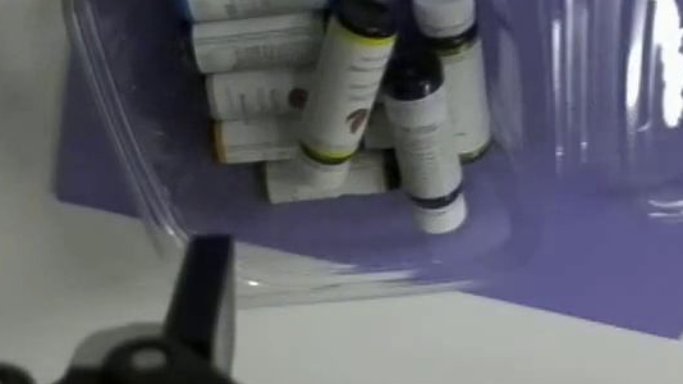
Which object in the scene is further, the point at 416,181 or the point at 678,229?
the point at 678,229

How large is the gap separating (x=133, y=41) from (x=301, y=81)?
0.074 m

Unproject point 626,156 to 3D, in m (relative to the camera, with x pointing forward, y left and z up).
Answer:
(0.415, -0.124, 0.016)

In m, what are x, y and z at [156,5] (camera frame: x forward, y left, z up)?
(0.365, 0.073, 0.073)

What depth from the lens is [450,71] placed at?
0.356 meters

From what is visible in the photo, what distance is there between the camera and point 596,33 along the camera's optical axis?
371 mm

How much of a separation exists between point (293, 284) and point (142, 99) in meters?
0.136

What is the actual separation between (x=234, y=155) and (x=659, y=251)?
0.214 m

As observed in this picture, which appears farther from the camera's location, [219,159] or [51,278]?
[51,278]

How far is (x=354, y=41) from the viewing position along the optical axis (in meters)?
0.321

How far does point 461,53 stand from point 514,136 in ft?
0.233

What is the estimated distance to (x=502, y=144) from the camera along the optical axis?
1.348 ft

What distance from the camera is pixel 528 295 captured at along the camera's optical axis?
1.589 feet

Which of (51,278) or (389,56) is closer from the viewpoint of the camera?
(389,56)

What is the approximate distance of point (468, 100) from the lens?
36.7cm

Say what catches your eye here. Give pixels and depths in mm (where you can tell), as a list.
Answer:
- purple sheet (577, 279): 475 mm
- white cap (440, 216): 386 mm
- clear bowl (115, 109)

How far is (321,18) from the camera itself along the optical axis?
345mm

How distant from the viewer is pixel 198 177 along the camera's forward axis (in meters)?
0.432
